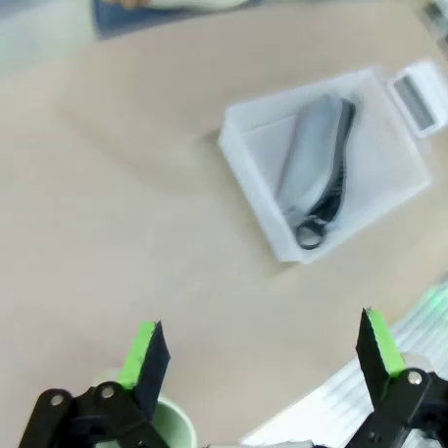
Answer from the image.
Prompt: 40 cm wide hole, the white box at (386,171) pass or not
A) Yes B) No
Response: A) Yes

Prompt: i need the depth for the white box at (386,171)
A) 28 cm B) 100 cm C) 53 cm
Response: C) 53 cm

